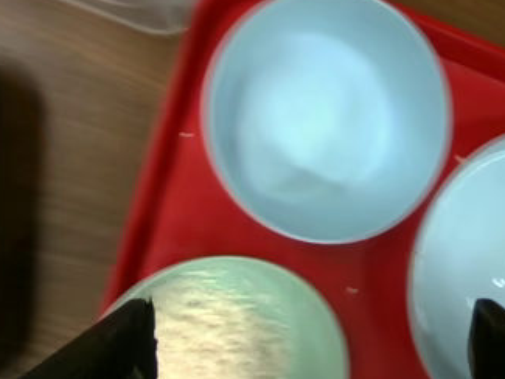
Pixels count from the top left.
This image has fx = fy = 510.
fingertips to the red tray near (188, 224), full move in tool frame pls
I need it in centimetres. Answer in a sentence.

It's 6.6 centimetres to the left, 7.9 centimetres down and 14.7 centimetres forward in the gripper's frame.

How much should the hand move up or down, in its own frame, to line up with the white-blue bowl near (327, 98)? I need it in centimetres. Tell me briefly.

The gripper should go 2.7 centimetres down.

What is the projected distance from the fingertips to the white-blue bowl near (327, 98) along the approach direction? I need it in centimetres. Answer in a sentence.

Projected onto the approach axis, the distance from the fingertips to the white-blue bowl near (327, 98) comes to 19.3 centimetres.

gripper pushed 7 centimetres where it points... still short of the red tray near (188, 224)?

yes

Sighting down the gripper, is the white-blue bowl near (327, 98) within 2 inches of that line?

yes

